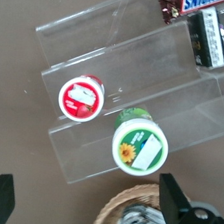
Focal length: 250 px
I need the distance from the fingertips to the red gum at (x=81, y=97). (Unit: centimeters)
15.6 centimetres.
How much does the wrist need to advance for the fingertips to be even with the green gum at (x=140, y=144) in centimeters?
8.8 centimetres.
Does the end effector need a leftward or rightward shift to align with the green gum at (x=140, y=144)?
Right.
